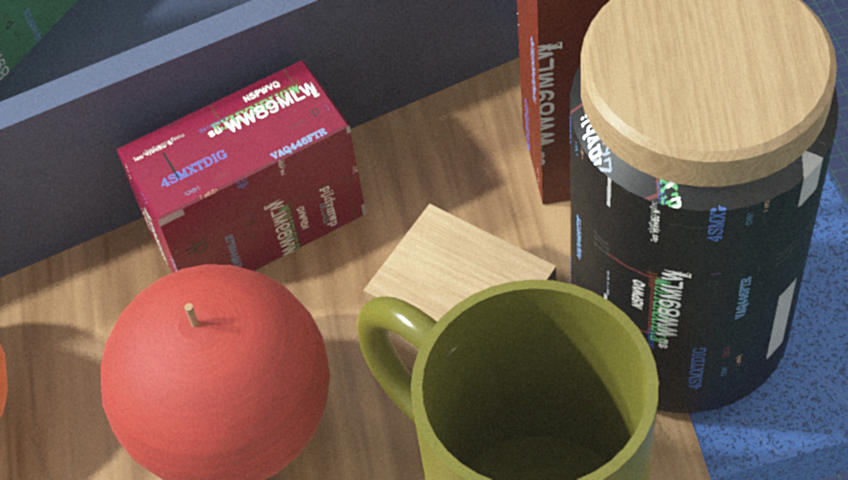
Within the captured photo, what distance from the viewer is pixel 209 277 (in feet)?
1.62

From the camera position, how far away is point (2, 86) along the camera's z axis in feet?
2.05

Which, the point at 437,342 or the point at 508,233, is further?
the point at 508,233

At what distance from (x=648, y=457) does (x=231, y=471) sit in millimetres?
132

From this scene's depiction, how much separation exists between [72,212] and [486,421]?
0.572ft

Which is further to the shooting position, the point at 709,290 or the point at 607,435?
the point at 607,435

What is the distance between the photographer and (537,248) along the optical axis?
22.26 inches

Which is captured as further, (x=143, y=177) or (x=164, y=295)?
(x=143, y=177)

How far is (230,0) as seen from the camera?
64.1 centimetres

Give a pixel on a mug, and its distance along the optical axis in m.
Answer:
[520, 383], 0.489 m

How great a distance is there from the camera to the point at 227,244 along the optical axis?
54.8 centimetres

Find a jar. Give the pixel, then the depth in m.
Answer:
[701,181], 0.415 m

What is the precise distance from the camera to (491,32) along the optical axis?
0.60 meters

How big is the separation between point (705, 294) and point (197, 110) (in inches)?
7.58

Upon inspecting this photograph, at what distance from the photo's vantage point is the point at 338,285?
0.56 m

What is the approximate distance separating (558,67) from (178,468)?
17.6cm

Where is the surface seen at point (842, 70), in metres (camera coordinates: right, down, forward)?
(0.444, -0.180, 1.667)

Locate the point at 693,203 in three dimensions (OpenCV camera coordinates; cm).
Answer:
(7.2, -1.0, 42.1)

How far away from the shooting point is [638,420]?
45.6 cm
